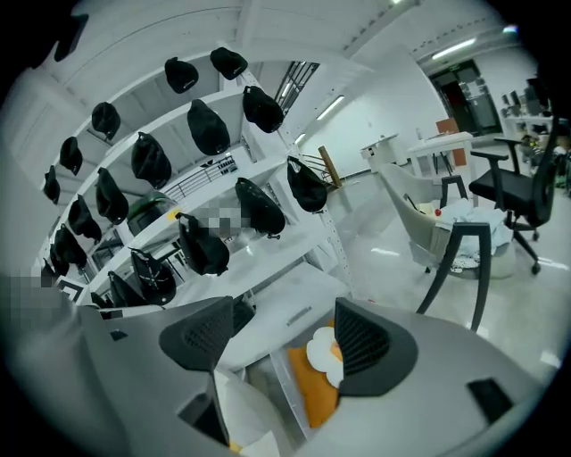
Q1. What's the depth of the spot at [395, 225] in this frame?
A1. approximately 126.9 cm

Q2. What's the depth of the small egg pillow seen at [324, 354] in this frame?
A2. approximately 51.0 cm

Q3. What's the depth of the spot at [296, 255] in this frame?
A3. approximately 61.9 cm

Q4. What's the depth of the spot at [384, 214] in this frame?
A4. approximately 156.4 cm

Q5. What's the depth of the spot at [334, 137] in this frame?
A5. approximately 357.7 cm

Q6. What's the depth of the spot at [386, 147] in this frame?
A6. approximately 248.1 cm

